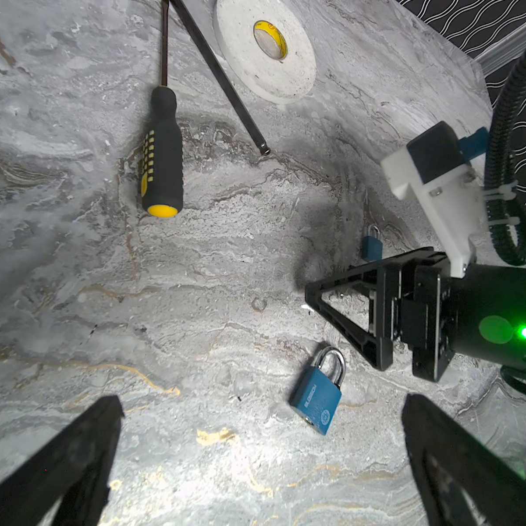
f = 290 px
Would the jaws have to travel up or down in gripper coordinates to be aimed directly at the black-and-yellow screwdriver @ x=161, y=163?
up
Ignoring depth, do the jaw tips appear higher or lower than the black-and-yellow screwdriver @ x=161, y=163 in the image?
lower
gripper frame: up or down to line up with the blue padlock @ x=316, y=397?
down
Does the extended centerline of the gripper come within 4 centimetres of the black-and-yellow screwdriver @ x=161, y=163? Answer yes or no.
no
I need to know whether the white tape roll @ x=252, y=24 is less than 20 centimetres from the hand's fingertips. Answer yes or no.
no
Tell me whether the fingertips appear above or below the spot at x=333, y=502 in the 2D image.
above
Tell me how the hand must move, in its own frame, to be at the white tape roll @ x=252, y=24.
0.7 centimetres left / 14.0 centimetres up / 29.2 centimetres forward
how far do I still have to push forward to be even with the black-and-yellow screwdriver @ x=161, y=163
13.4 centimetres
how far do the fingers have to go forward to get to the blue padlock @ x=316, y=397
9.7 centimetres
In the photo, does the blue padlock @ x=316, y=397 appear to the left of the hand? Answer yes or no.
no
